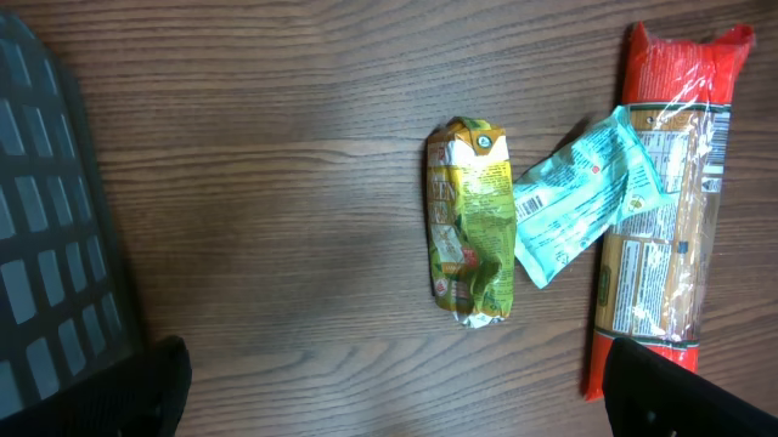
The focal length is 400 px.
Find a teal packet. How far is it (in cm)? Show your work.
Pixel: (592, 186)
Opposite edges: (552, 155), (605, 231)
Span in the image = √((605 − 552)² + (231 − 155)²) = 93 px
Actual span ≈ 6.9 cm
Depth = focal length × actual span ÷ span in the image = 400 × 6.9 ÷ 93 = 29.7 cm
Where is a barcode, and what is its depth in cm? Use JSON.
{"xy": [530, 206], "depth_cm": 29.8}
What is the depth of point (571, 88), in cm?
31.1
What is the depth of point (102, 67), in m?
0.266
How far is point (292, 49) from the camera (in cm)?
28.1
